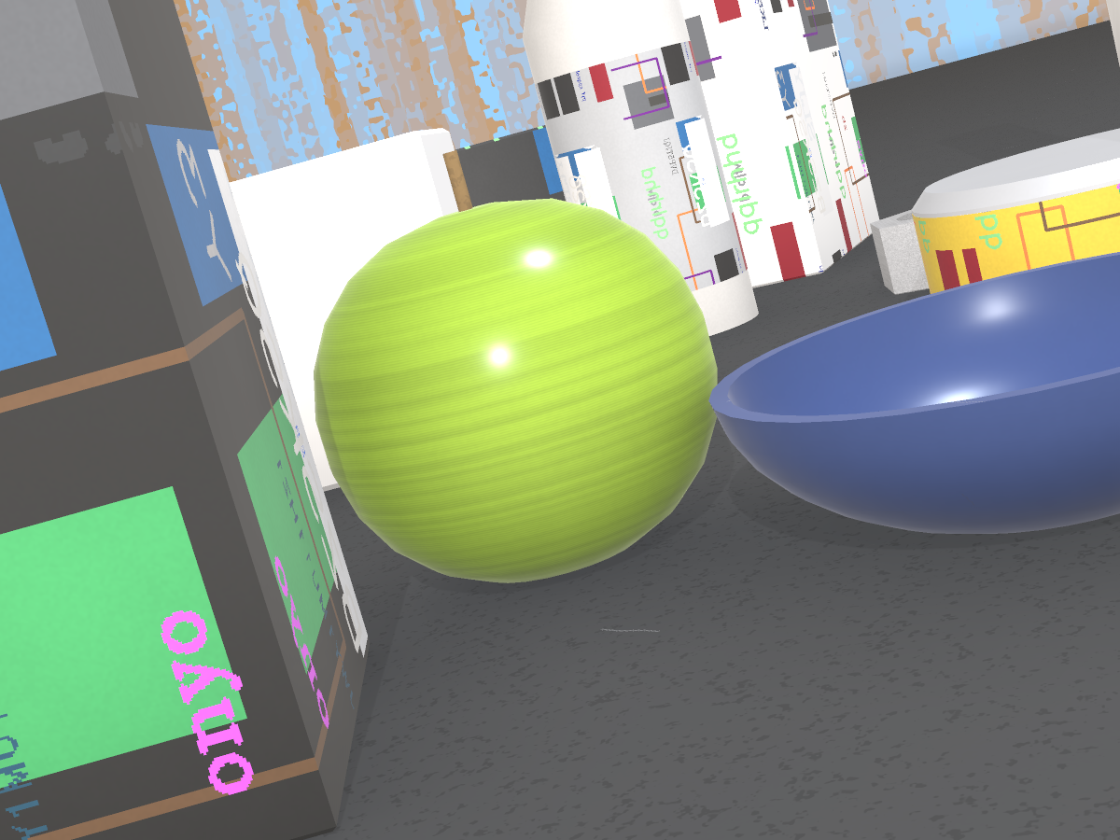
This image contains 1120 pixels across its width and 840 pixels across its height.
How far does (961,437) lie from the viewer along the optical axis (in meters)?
0.21

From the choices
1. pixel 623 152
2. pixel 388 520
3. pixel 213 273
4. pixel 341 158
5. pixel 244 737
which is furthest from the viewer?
pixel 623 152

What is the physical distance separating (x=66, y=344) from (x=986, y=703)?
0.365ft

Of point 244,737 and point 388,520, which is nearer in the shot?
point 244,737

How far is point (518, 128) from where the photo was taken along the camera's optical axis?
130.76 inches

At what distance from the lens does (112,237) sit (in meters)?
0.18

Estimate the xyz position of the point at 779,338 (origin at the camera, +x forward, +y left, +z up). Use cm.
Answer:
(46.3, -6.3, 2.3)

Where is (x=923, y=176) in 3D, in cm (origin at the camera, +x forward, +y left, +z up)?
(84.2, -19.0, 12.7)

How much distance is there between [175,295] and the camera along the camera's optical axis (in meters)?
0.19

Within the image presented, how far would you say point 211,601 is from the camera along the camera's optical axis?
0.620 feet

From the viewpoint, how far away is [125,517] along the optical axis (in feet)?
0.61

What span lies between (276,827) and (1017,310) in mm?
167

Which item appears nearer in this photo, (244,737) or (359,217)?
(244,737)

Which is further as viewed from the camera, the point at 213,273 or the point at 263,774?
the point at 213,273

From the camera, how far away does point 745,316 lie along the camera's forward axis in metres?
0.51

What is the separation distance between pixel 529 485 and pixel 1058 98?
1010mm

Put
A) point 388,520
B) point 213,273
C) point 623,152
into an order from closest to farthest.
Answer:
point 213,273 → point 388,520 → point 623,152

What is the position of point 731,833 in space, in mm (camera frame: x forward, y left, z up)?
(166, -18, -43)

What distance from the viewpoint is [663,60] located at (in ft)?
1.61

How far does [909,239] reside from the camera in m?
0.47

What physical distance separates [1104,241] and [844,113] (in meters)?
0.30

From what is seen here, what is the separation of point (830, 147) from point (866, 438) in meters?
0.42

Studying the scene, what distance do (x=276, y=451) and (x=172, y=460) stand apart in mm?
42
